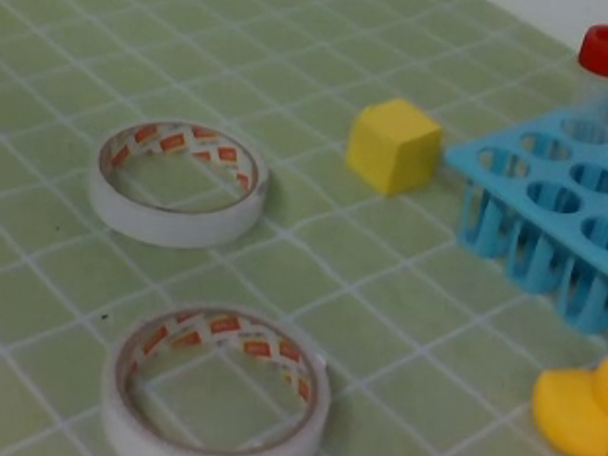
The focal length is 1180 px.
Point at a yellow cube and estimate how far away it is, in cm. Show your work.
Pixel: (395, 137)
Endpoints: (358, 118), (430, 175)
Apparent span = sqrt((430 - 358)^2 + (175 - 118)^2) = 92 px
Actual span ≈ 5.3 cm
Depth = focal length * actual span / apparent span = 1180 * 5.3 / 92 = 68.0 cm
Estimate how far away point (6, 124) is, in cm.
67.1
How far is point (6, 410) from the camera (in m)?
0.49
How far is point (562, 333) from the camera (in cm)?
56.7
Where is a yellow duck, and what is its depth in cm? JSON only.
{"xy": [573, 402], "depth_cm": 50.0}
